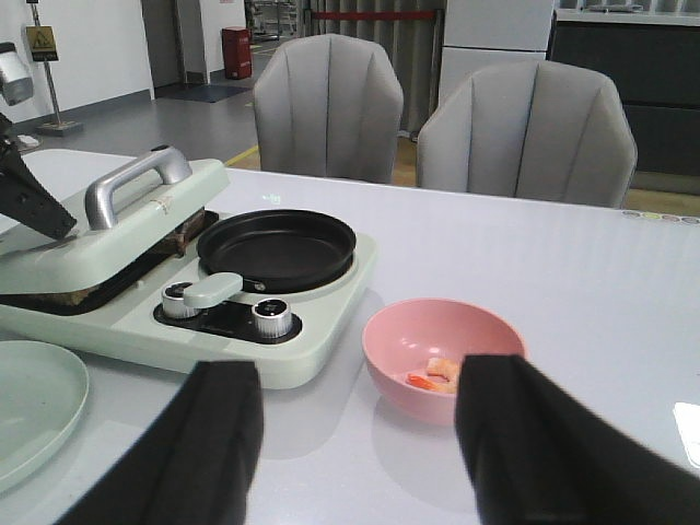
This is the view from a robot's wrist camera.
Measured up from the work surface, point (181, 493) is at 26.0 centimetres.
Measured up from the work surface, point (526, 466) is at 25.7 centimetres.
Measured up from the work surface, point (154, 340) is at 5.5 centimetres.
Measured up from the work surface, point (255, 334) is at 6.0 centimetres.
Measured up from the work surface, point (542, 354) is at 0.0 centimetres.
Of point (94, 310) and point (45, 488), point (45, 488) is lower.
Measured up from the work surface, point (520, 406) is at 25.7 centimetres.
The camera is 32.0 centimetres above the work surface.
